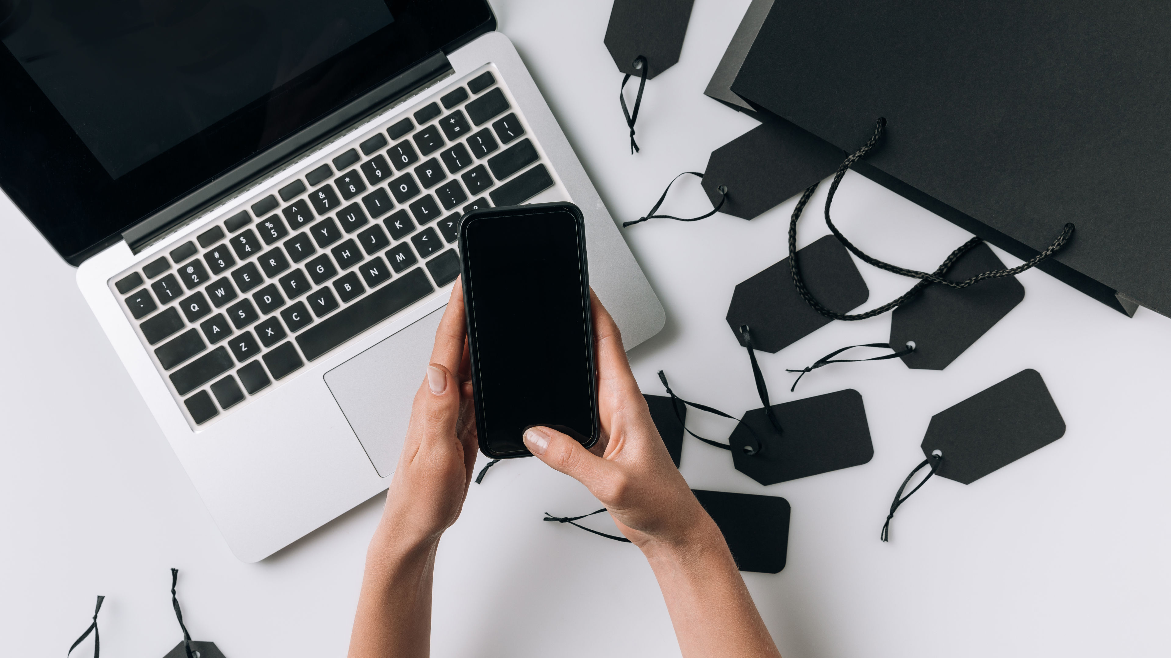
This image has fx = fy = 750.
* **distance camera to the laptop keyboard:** 478mm.
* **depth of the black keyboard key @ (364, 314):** 475mm.
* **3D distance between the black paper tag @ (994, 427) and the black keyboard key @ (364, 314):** 424mm.
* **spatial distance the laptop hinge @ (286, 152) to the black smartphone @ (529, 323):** 207mm.
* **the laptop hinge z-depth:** 485mm.
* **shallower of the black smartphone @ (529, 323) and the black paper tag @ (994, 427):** The black smartphone.
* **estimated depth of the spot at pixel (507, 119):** 485mm.
